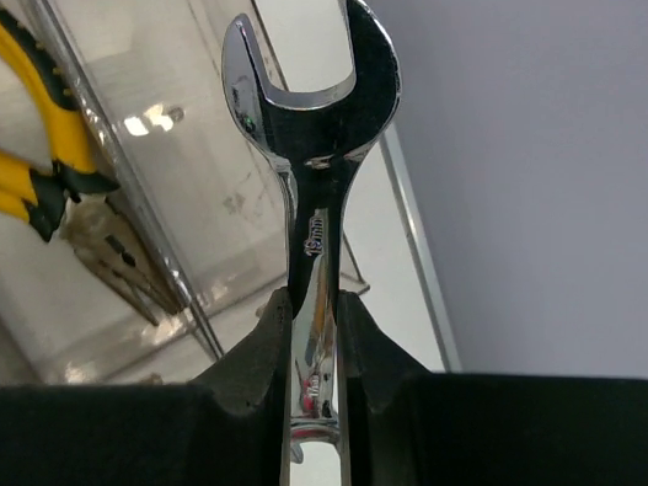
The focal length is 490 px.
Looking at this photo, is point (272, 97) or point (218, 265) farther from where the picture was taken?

Point (218, 265).

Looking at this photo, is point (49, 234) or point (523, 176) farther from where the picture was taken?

Point (523, 176).

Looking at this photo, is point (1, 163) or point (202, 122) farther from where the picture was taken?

Point (202, 122).

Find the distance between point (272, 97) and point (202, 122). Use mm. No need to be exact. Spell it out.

One hundred fifty-six millimetres.

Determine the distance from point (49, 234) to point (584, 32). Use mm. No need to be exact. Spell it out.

Two hundred seventy-one millimetres.

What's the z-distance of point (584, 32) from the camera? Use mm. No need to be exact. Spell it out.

Two hundred thirty-one millimetres.

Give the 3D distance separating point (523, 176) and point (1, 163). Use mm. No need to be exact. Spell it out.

Two hundred eighty millimetres.

